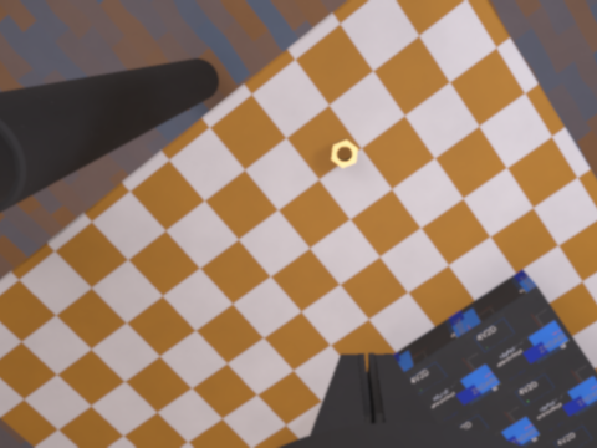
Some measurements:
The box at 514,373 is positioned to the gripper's right.
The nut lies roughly 0.294 metres from the fingertips.
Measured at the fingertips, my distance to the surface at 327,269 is 0.315 metres.
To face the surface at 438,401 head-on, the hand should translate 0.082 metres right and 0.213 metres down.
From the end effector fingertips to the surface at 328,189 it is 0.302 metres.
